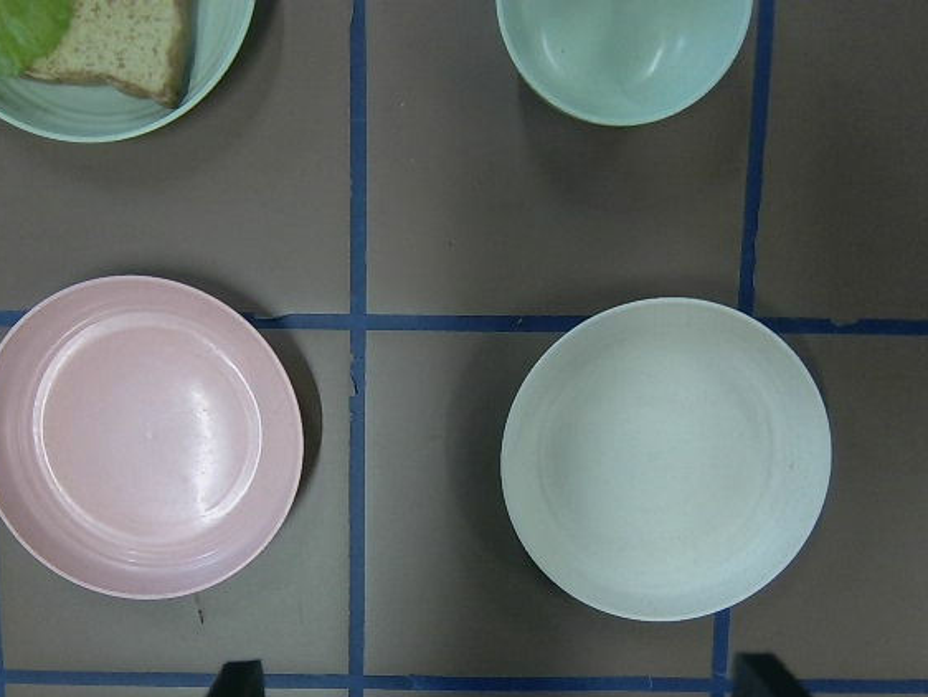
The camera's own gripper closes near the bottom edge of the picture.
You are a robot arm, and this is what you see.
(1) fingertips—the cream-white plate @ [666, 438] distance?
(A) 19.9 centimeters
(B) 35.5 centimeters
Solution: B
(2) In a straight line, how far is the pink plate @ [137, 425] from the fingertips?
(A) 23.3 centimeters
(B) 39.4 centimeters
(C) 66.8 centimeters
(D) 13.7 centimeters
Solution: B
